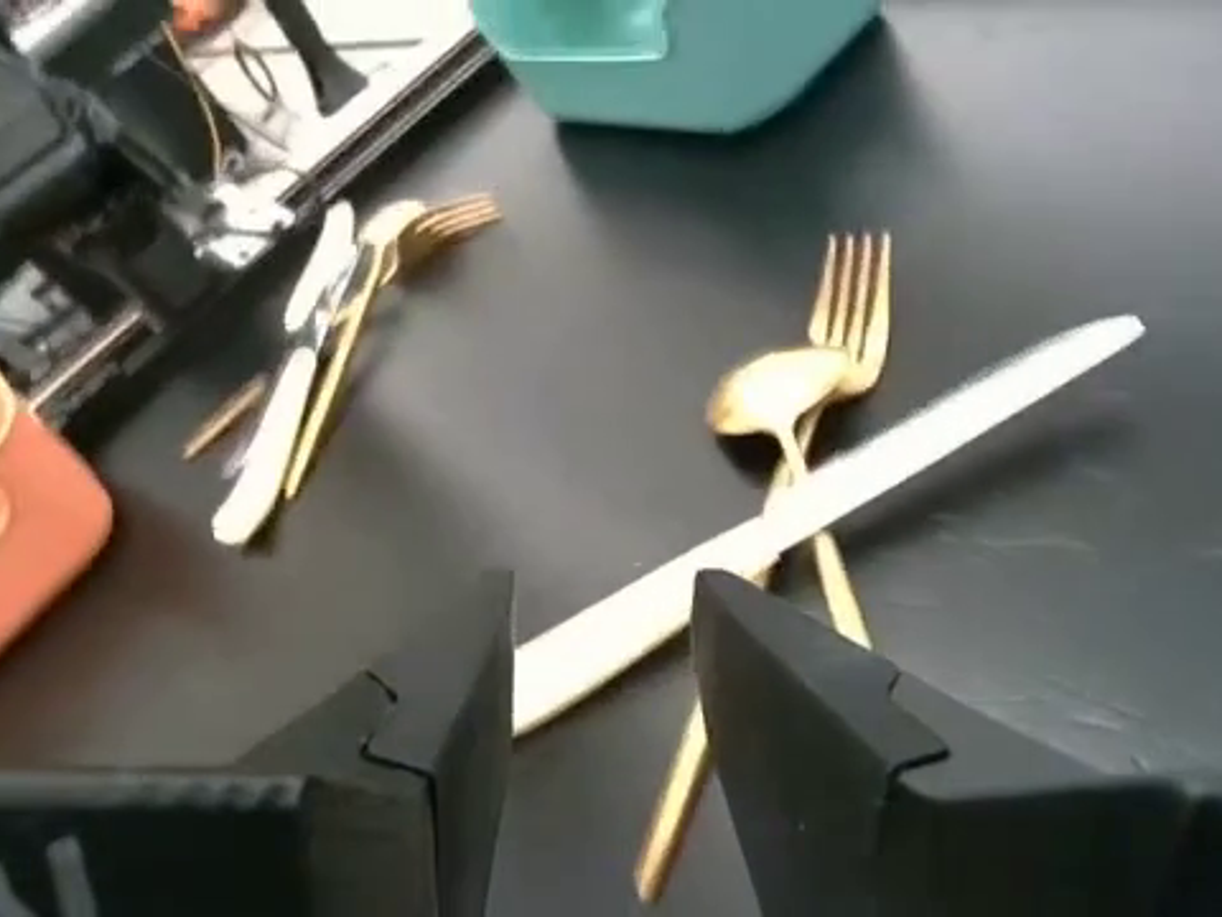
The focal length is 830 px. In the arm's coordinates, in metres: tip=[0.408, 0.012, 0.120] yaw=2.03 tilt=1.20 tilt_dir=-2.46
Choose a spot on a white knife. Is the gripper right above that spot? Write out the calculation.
White knife: at (826, 497)
Where the gripper would land: (847, 879)
Gap right in the picture: about 0.022 m (measured in the arm's xy plane; from this camera angle, the point appears left of the landing spot)
Gap up in the picture: about 0.092 m
Picture right, in the arm's axes = (cos(yaw), sin(yaw)) = (cos(2.03), sin(2.03)) = (-0.443, 0.896)
Picture up, in the arm's axes = (-sin(yaw), cos(yaw)) = (-0.896, -0.443)
Move = gap right * picture right + gap up * picture up = 0.022 * (-0.443, 0.896) + 0.092 * (-0.896, -0.443) = (-0.092, -0.021) m
Goal = tip + move = (0.408, 0.012) + (-0.092, -0.021) = (0.316, -0.009) m
Distance to move = sqrt((-0.092)^2 + (-0.021)^2) = 0.094 m
Lined up (within 0.02 m)? 0.094 >= 0.02, so no
